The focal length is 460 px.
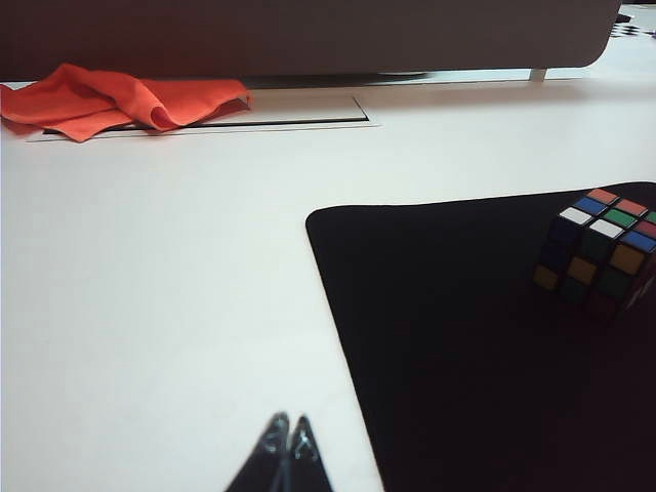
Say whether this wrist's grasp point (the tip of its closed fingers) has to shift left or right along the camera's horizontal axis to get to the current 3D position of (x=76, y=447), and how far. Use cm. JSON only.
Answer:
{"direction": "left", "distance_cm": 11.5}

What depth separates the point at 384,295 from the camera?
0.315 metres

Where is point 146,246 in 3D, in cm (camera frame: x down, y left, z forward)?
(-0.1, 14.5, 35.5)

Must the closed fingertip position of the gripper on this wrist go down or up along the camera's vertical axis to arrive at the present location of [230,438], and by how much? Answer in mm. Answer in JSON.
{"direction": "down", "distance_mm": 56}

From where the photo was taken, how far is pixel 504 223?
1.296ft

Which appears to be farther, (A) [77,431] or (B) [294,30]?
(B) [294,30]

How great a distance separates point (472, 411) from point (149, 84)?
1.854ft

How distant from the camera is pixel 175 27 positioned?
0.590 meters

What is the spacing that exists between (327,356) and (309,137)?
0.326m

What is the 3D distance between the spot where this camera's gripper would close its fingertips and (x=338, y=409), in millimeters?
158

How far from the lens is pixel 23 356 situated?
267 millimetres

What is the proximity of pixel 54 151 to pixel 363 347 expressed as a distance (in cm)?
40.2

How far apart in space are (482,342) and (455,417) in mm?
59

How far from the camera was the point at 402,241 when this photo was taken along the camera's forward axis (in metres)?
0.368

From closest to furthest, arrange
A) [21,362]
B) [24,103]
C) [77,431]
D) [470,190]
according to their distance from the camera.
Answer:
[77,431], [21,362], [470,190], [24,103]

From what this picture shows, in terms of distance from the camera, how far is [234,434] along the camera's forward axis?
0.232 m

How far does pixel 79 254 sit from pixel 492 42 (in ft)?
2.036

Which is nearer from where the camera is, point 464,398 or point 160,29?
point 464,398

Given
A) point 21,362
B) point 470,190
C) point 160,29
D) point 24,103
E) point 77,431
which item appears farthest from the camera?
point 160,29

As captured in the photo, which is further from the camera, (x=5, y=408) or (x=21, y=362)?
(x=21, y=362)

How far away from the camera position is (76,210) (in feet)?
1.289

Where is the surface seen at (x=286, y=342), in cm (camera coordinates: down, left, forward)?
(5.8, 3.0, 28.2)

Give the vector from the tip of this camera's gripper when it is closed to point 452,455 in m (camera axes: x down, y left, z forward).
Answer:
(0.062, -0.065, 0.129)

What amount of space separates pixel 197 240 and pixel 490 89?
0.539m

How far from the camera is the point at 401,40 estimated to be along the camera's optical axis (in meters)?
0.657

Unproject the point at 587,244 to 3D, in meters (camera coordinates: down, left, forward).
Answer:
(-0.002, -0.155, 0.290)

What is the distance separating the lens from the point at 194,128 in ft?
1.788
